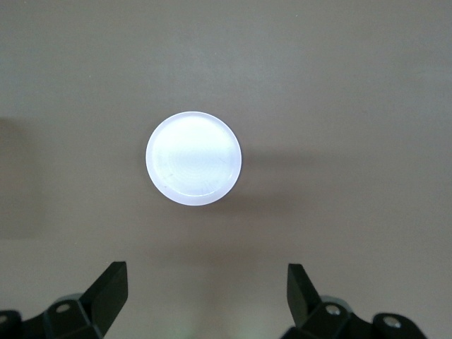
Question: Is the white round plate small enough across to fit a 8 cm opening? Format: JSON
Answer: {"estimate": false}

